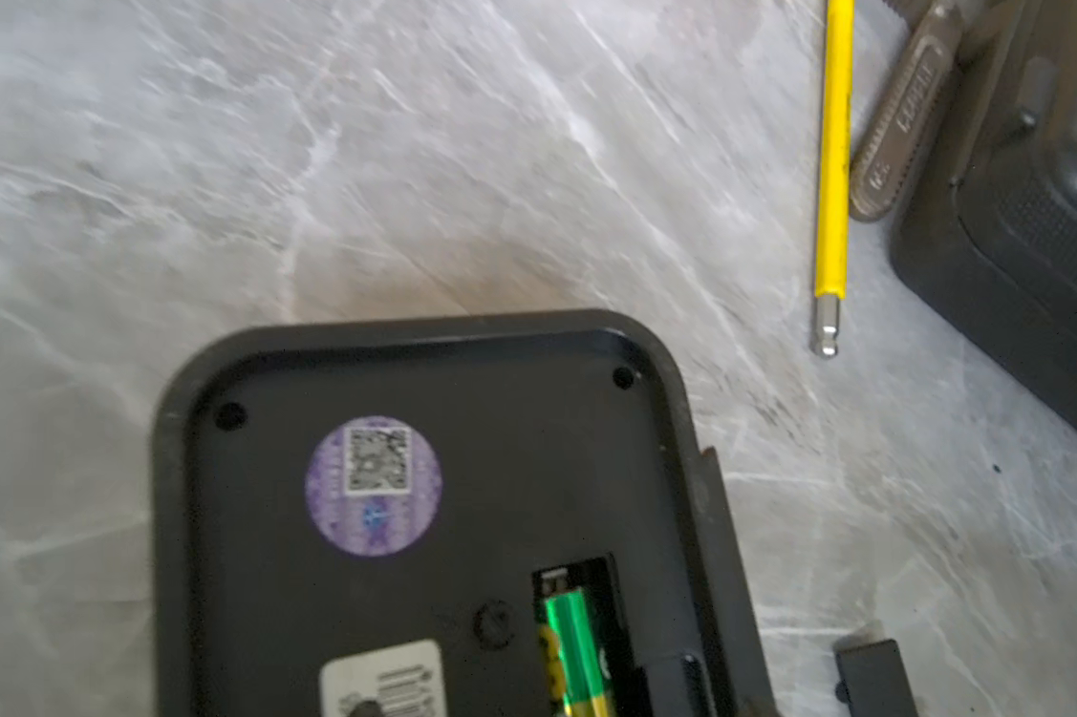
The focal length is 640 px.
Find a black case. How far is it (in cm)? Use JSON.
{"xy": [548, 407], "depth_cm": 13.0}
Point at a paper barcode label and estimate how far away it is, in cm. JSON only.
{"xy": [395, 677], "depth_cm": 10.7}
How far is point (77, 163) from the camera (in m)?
0.150
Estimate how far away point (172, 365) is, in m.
0.144
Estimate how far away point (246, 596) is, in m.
0.104
